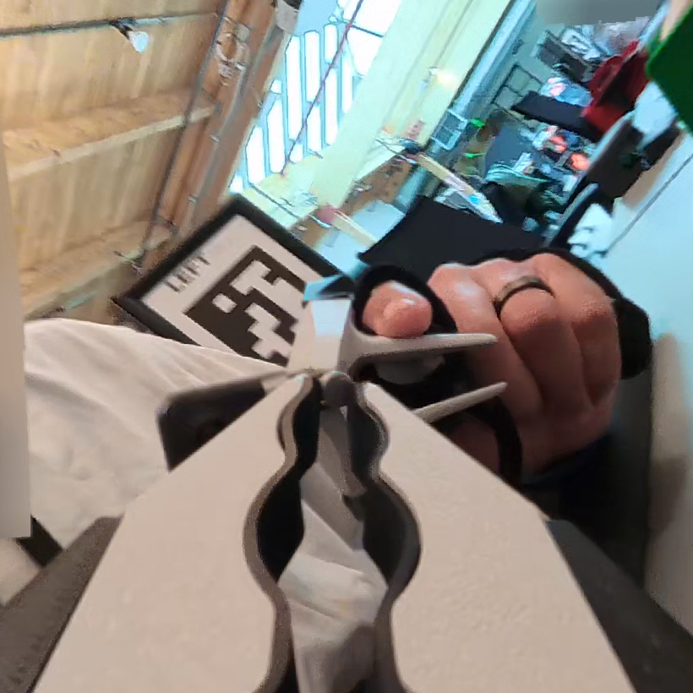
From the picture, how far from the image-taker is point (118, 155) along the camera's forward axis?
17.029 feet

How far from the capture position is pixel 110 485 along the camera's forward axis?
0.356m

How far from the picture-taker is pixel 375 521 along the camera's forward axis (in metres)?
0.103

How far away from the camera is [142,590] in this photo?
7.9cm

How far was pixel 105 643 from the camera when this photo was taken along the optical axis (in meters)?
0.072

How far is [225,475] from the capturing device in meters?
0.102
